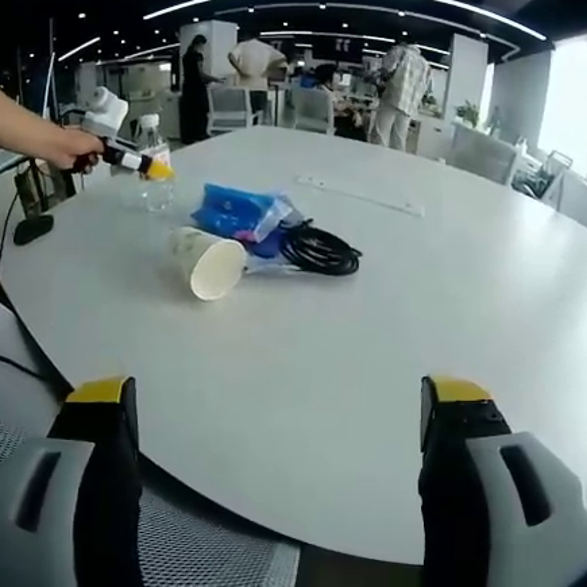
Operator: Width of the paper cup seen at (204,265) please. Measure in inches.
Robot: Approximately 3.2 in
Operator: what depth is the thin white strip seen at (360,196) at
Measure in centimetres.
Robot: Approximately 58.5 cm
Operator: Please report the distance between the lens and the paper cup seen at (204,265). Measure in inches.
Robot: Approximately 11.7 in
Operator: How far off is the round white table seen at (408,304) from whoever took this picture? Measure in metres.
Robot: Approximately 0.326 m
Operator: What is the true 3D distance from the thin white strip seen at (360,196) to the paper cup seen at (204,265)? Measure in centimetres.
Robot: Approximately 41.0 cm
